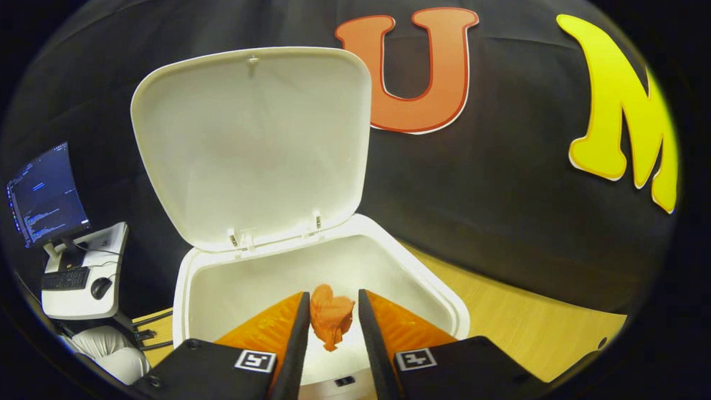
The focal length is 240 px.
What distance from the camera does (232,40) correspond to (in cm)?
46.8

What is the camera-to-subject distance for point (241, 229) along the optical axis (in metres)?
0.202

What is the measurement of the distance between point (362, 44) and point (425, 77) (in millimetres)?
174

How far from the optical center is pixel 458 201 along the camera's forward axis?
0.400 meters

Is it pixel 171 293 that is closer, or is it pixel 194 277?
pixel 194 277

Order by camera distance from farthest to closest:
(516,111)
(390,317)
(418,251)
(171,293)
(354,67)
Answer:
(171,293) → (418,251) → (516,111) → (354,67) → (390,317)

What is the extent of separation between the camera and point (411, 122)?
1.319 feet

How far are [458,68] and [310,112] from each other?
0.297 m

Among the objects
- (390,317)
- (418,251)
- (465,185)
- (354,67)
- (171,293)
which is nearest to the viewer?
(390,317)

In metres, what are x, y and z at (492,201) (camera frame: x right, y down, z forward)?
(0.241, 0.004, 0.354)

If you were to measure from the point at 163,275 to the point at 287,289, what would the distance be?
34.52 inches

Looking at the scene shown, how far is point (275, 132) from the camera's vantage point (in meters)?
0.167

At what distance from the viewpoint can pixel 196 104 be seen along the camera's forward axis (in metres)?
0.122

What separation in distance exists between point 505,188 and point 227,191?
395mm

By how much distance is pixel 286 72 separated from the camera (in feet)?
0.462

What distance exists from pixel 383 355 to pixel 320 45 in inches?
25.84

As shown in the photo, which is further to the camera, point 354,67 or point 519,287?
point 519,287

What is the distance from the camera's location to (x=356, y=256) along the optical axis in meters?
0.276

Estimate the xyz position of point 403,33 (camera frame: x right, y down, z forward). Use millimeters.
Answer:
(101, -359, 322)

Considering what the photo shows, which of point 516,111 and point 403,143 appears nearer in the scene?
point 516,111

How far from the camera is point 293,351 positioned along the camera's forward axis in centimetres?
7.7

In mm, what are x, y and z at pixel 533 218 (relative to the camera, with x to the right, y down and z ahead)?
(309, 39, 307)

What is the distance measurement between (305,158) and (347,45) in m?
0.418
